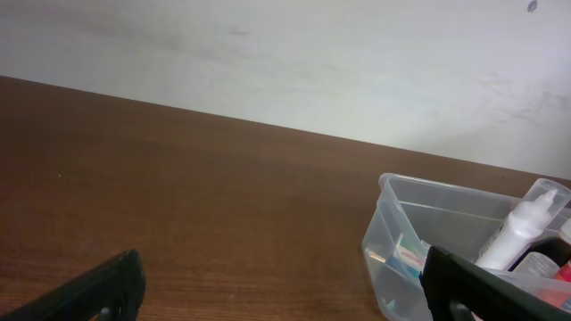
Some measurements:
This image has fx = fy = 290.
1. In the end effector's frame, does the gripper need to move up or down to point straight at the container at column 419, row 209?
down
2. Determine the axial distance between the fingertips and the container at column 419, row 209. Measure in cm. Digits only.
21.7
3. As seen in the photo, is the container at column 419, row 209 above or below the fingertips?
above
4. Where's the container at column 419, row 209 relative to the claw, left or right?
right
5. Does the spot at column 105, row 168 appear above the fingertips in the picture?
yes
